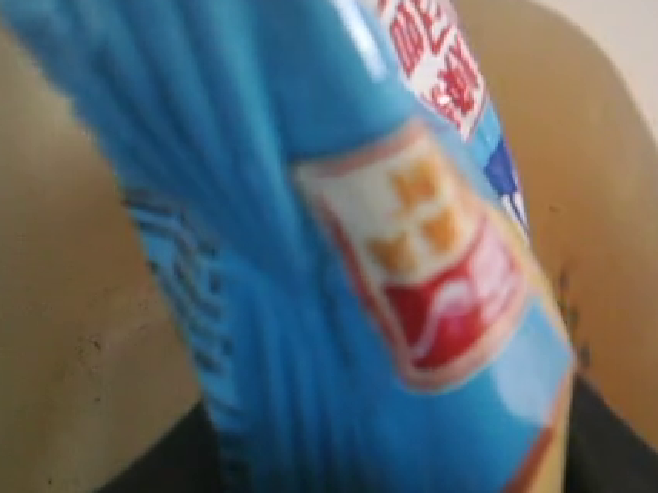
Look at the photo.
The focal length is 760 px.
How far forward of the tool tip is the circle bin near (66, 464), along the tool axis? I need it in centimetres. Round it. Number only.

11

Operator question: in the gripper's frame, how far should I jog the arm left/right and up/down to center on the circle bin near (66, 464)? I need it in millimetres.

110 to the left, then 102 down

